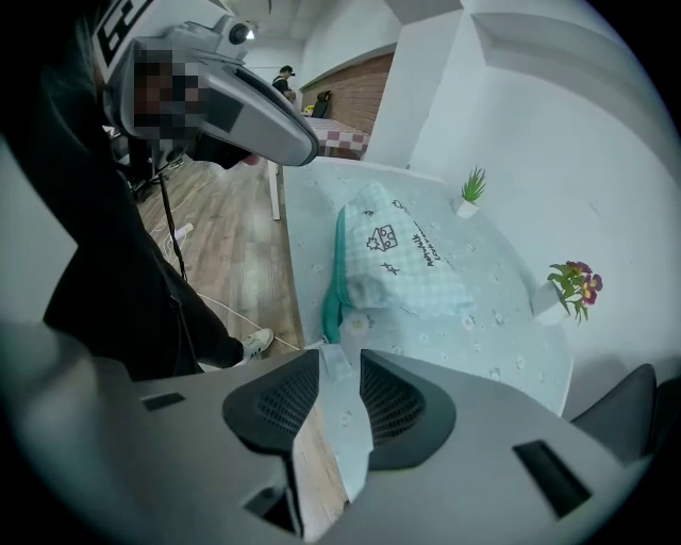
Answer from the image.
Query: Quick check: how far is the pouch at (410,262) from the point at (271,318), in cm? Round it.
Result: 91 centimeters
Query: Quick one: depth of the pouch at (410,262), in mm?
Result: 135 millimeters
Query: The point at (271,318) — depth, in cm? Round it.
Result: 87 centimeters
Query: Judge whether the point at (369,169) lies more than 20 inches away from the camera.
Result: nope
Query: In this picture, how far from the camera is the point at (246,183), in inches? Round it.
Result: 66 inches
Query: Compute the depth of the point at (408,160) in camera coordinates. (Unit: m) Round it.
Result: 0.57 meters
